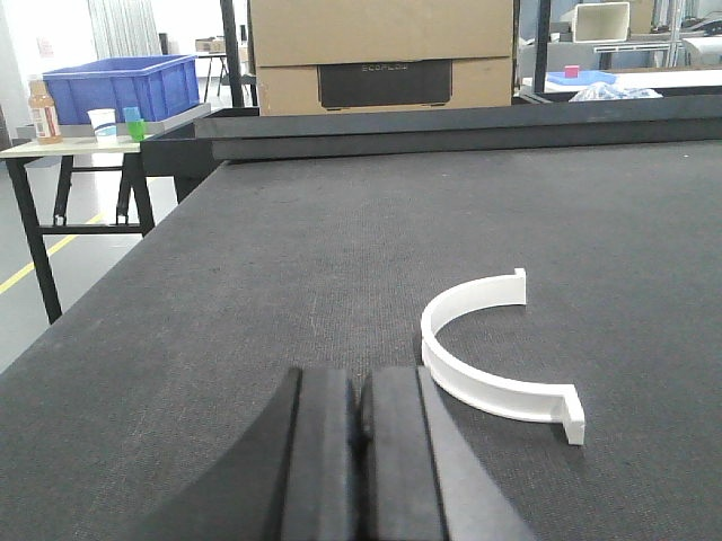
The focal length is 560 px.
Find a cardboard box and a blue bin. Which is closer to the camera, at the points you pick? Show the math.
Cardboard box: at (299, 33), depth ≈ 100.0 cm
Blue bin: at (159, 85), depth ≈ 167.1 cm
Depths: 100.0 < 167.1
Closer: cardboard box
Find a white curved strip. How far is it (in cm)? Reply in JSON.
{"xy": [522, 400], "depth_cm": 33.7}
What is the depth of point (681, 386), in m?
0.362
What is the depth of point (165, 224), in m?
0.742
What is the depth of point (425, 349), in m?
0.393
